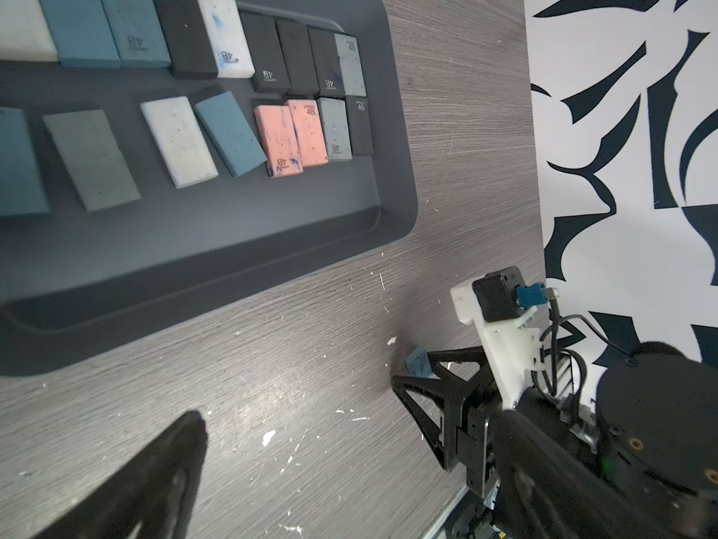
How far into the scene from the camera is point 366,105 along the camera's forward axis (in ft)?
0.85

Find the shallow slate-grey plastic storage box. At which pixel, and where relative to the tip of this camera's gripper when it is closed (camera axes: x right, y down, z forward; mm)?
(194,293), offset (-98, -34, 86)

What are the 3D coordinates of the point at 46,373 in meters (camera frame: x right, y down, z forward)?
(-0.128, 0.040, 0.118)

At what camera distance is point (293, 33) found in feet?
0.70

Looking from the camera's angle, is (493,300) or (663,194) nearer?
(493,300)

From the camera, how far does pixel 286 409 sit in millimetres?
234

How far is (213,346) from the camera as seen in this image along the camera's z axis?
0.20 m

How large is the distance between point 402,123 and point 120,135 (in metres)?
0.20

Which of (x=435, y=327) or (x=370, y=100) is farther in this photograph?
(x=435, y=327)

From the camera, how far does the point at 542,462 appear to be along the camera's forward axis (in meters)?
0.08

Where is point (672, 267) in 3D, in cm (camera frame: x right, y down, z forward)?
(48.2, -0.4, 48.8)

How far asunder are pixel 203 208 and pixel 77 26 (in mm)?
98

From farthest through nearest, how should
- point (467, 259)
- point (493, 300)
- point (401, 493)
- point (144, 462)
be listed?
point (467, 259) > point (401, 493) > point (493, 300) > point (144, 462)

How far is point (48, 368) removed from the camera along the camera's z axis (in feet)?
0.39

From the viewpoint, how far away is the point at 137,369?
0.559ft

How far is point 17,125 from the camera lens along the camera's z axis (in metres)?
0.13

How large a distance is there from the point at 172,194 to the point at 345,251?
121 mm

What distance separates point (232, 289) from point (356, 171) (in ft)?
0.48
